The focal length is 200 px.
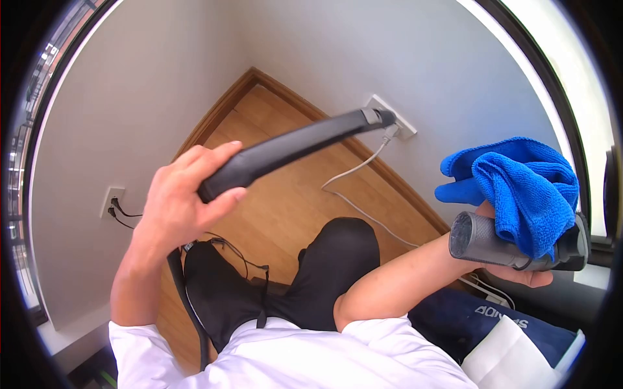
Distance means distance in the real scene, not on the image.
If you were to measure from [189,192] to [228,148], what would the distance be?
64 mm

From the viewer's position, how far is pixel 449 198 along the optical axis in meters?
0.252

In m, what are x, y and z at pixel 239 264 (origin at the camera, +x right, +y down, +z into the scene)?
(-0.283, 0.257, 0.687)

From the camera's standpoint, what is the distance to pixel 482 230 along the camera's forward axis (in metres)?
0.107

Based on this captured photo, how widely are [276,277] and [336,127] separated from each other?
62.3 centimetres

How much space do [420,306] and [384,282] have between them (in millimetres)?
445

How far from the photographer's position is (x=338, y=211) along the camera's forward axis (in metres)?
0.728

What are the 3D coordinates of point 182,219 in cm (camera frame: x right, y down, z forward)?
(-12.9, 2.3, 16.6)

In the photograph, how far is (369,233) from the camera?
38.4 cm

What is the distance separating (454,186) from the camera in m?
0.230

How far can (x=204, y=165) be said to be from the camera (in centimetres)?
17.7

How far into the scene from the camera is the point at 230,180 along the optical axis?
205 millimetres

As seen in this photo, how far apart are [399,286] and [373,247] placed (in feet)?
0.513

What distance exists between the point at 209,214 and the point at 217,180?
37 mm

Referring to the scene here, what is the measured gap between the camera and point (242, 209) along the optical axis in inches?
27.41

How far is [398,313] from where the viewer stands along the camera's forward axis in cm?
23.3

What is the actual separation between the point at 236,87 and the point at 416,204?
802 millimetres

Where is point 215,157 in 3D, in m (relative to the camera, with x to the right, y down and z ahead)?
(-0.101, -0.040, 0.186)
